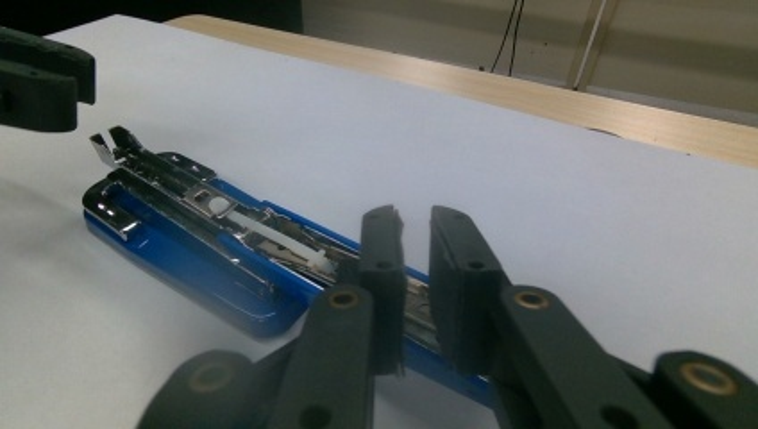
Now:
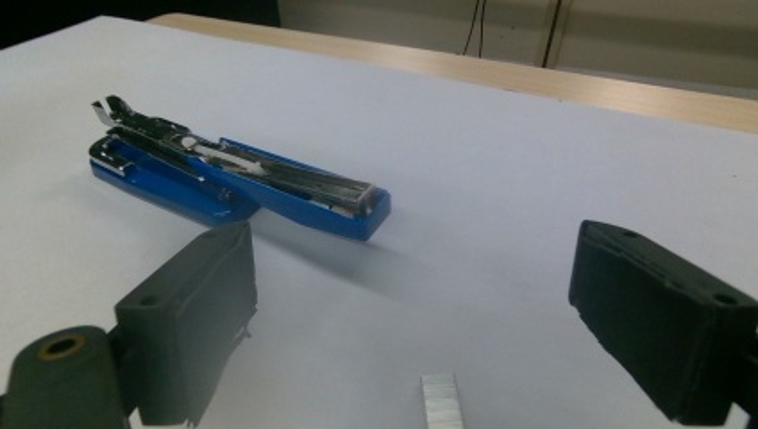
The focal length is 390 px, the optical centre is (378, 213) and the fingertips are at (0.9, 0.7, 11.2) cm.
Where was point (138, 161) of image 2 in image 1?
[144, 218]
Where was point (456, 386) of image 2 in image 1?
out of view
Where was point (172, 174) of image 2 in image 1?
[189, 242]
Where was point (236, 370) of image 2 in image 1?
out of view
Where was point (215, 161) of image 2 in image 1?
[257, 241]
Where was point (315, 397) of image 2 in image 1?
out of view
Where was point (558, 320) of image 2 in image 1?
out of view
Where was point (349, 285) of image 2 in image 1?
out of view
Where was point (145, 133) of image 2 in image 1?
[158, 182]
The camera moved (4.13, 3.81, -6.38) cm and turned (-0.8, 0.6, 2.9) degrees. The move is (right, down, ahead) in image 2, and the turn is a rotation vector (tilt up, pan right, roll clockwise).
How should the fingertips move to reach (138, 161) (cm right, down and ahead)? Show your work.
Match in image 1: (144, 218)
Lens distortion: small
With the camera's turn undone = (144, 218) rotated by (0.8, -0.6, -2.9) degrees = (139, 225)
Disparity in y = 225 - 161 = 64 px
Pixels from centre = 225 - 213 = 12 px
Depth = (focal length * move down - pixels from centre * move ahead) / disparity = (390 * 3.81 - 12 * (-6.38)) / 64 = (1485.9 - (-76.56)) / 64 = 1562.46 / 64 = 24.4 cm
Right of the camera = (x - centre x) * depth / focal length = (138 - 378) * 24.4 / 390 = -15.0 cm
Down from the camera = (y - centre y) * depth / focal length = (161 - 213) * 24.4 / 390 = -3.3 cm
Offset = (right, down, depth) - fingertips = (-15.0, -3.3, 24.4) - (0.9, 0.7, 11.2) = (-15.9, -4.0, 13.2) cm
Between the fingers? no
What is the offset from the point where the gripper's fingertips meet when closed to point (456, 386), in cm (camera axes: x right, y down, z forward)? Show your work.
Match in image 1: out of view, so can't triangulate
Estimated depth ~ 13.8 cm
Right of the camera = (x - centre x) * depth / focal length = (456 - 378) * 13.8 / 390 = 2.8 cm
Down from the camera = (y - centre y) * depth / focal length = (386 - 213) * 13.8 / 390 = 6.1 cm
Offset = (right, down, depth) - fingertips = (2.8, 6.1, 13.8) - (0.9, 0.7, 11.2) = (1.9, 5.4, 2.6) cm
Between the fingers? no
